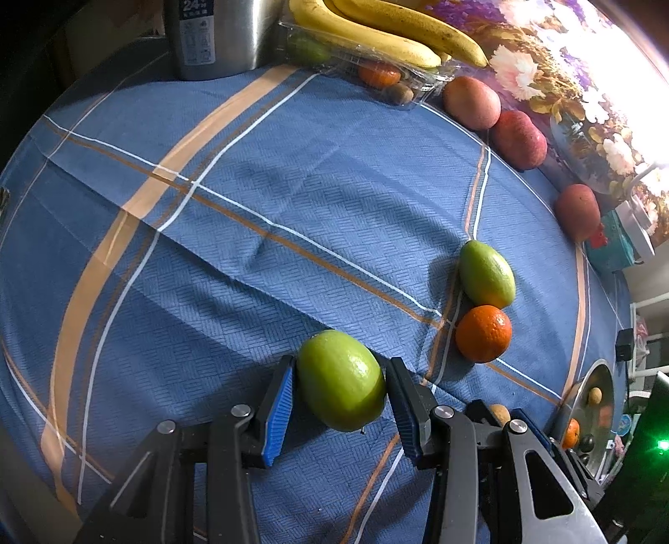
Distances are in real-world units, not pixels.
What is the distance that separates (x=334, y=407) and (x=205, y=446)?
0.053 meters

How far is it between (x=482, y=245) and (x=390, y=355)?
0.097 m

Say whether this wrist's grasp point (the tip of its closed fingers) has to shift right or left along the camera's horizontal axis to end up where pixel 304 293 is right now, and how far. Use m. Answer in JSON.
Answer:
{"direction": "left", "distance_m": 0.019}

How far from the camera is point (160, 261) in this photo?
126 millimetres

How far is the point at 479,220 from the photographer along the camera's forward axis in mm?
194

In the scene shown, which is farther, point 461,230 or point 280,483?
point 461,230

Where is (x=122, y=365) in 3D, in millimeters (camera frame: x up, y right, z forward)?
(-42, -128, 108)

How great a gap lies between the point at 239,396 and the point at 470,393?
152 millimetres

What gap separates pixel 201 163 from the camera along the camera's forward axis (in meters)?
0.144

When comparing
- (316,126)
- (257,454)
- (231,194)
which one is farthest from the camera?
(316,126)

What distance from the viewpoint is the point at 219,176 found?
14.5 cm

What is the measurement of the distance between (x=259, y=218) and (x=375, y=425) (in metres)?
0.142

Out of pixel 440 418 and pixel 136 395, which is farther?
pixel 136 395

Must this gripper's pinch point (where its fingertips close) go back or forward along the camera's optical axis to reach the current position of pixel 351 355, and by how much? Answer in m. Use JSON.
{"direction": "back", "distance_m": 0.027}

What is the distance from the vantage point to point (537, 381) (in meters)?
0.176

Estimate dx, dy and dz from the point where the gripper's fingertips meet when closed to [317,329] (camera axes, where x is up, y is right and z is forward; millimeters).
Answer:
(16, -11, 9)

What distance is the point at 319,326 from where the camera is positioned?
0.460 ft

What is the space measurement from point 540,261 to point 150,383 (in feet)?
1.117

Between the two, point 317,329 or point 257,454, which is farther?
point 317,329

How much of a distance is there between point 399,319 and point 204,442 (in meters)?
0.125

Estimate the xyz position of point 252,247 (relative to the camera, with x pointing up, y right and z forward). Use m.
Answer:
(0.027, -0.050, 0.142)

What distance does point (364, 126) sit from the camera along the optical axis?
0.185 metres

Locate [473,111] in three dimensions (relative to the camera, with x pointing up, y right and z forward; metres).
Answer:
(0.200, 0.148, 0.199)

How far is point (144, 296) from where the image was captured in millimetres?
120

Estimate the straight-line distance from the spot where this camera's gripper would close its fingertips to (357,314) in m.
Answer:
0.031

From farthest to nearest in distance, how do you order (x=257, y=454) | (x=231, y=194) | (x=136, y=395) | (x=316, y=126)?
(x=316, y=126), (x=231, y=194), (x=136, y=395), (x=257, y=454)

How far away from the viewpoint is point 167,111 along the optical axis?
0.146 metres
